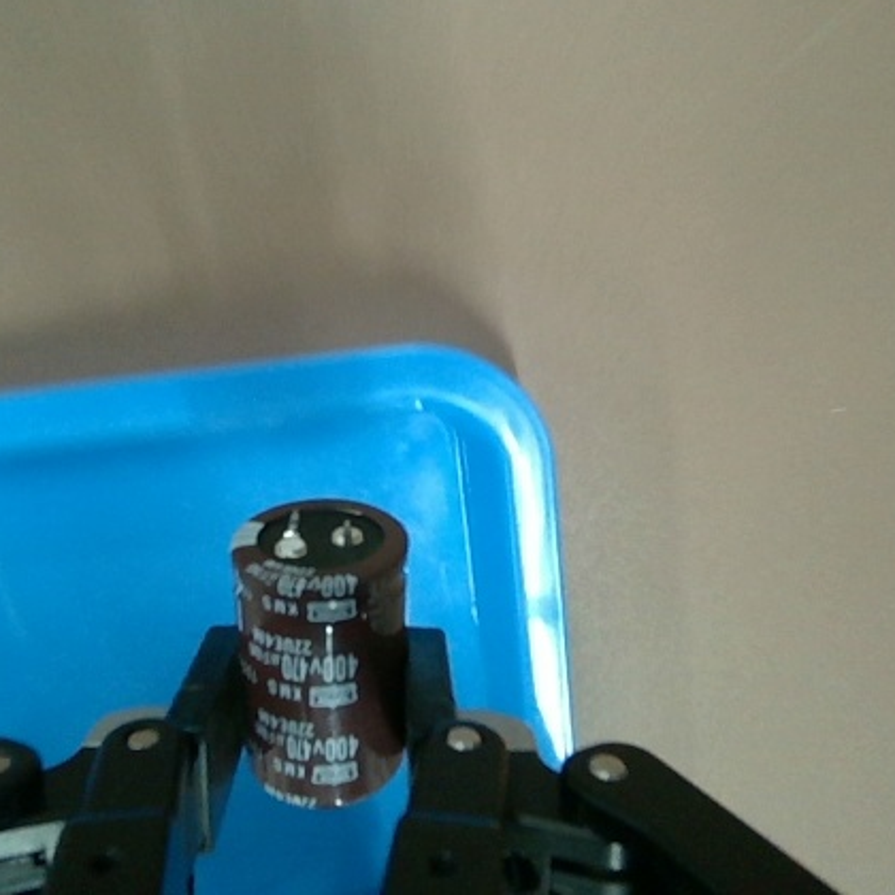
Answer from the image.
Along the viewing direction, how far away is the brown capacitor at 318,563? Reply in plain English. The brown capacitor at 318,563 has a depth from the camera of 13.0 centimetres.
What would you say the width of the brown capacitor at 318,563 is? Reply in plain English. For the brown capacitor at 318,563, the width is 2.7 centimetres.
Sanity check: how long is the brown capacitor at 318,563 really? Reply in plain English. The object referred to as the brown capacitor at 318,563 is roughly 5.0 centimetres long.
